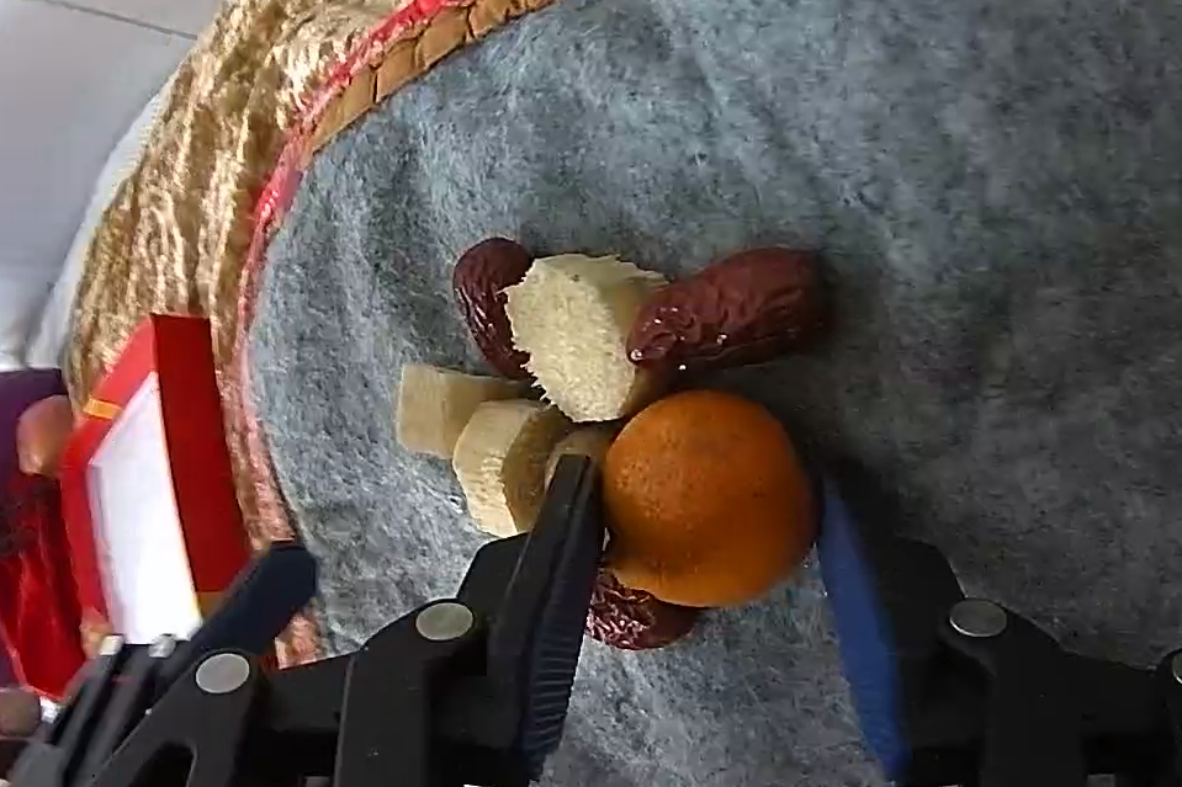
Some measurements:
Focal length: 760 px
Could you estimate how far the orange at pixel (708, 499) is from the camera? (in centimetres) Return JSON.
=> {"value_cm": 10.4}
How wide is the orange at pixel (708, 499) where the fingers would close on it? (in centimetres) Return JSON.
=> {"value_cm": 3.1}
